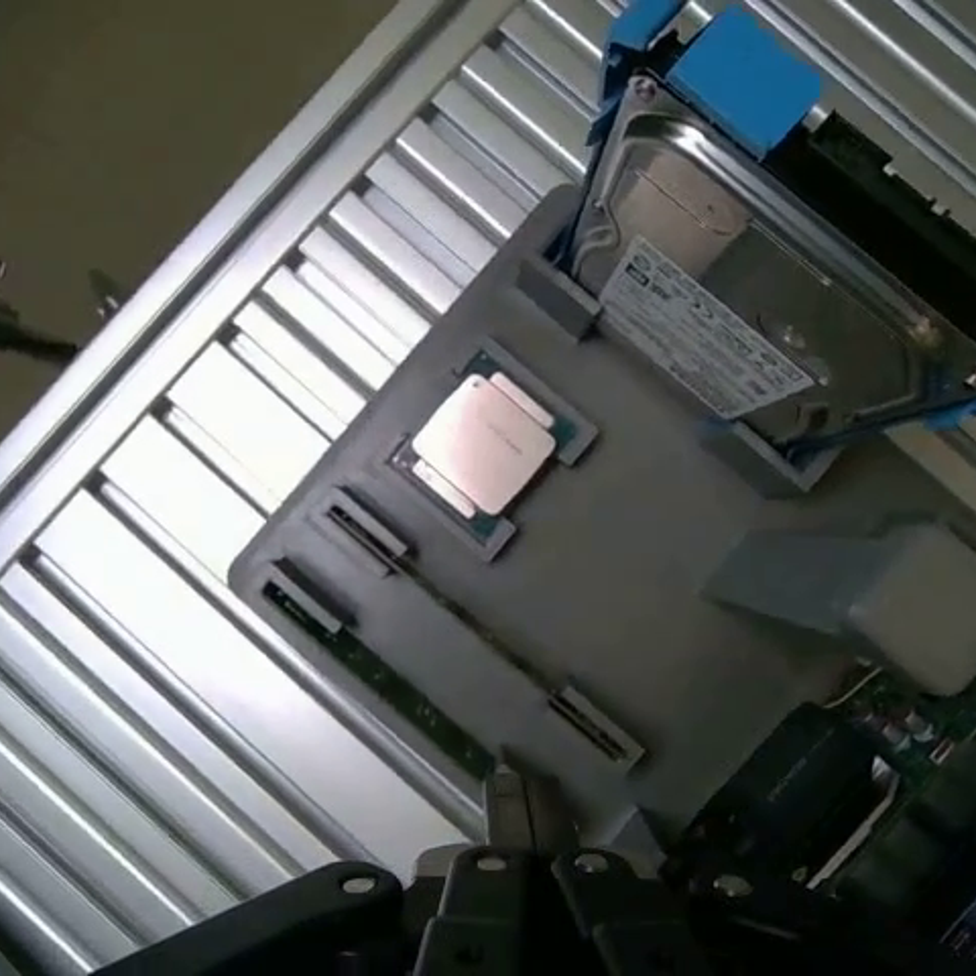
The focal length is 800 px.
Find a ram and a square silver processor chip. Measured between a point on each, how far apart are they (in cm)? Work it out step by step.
Ram: pixel (401, 690), depth ≈ 29.6 cm
Square silver processor chip: pixel (495, 446), depth ≈ 29.5 cm
Difference in the image plane ≈ 9.6 cm
Depth difference = 29.6 - 29.5 = 0.1 cm
Distance = sqrt(difference in the image plane^2 + depth difference^2) = sqrt(9.6^2 + 0.1^2) = 9.6 cm
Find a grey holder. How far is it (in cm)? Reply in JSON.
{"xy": [665, 590], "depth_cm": 30.5}
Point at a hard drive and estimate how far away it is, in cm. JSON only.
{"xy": [787, 283], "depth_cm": 18.0}
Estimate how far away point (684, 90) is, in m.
0.157
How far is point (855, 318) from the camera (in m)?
0.172
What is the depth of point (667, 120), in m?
0.167
